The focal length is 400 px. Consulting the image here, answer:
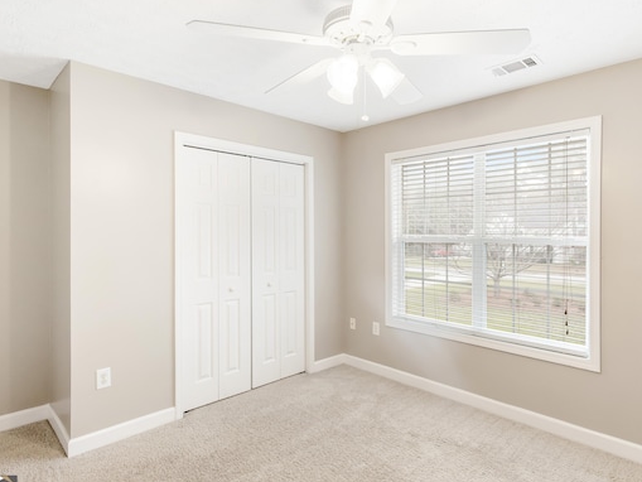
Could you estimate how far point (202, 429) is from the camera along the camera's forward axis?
2.77 m

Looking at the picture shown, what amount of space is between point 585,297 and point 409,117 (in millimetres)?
1981

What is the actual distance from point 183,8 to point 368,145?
2.28 metres

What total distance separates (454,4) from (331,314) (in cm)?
294

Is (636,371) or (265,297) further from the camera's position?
(265,297)

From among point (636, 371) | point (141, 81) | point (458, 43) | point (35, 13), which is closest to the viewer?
point (458, 43)

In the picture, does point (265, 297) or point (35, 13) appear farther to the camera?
point (265, 297)

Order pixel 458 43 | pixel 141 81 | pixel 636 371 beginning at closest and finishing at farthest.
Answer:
pixel 458 43, pixel 636 371, pixel 141 81

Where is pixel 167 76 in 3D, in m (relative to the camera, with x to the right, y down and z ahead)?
(-1.02, -1.09, 2.66)

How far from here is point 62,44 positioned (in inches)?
87.6

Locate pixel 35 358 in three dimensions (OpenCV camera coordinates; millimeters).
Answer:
(-2024, 837, 2947)

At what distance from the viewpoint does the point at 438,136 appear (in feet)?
10.7

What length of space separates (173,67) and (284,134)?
1208 millimetres

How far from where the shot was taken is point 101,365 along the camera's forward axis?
260 centimetres

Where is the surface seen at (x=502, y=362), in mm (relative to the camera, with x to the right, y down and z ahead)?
(1338, 894, 2868)

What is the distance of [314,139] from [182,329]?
2.06 meters

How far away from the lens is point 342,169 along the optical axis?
13.3 feet

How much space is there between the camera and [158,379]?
9.36 feet

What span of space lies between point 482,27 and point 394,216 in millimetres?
1922

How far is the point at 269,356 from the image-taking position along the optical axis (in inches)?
140

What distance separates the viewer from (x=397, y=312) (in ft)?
11.9

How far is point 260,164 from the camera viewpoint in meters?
3.43

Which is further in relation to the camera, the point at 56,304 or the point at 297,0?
the point at 56,304
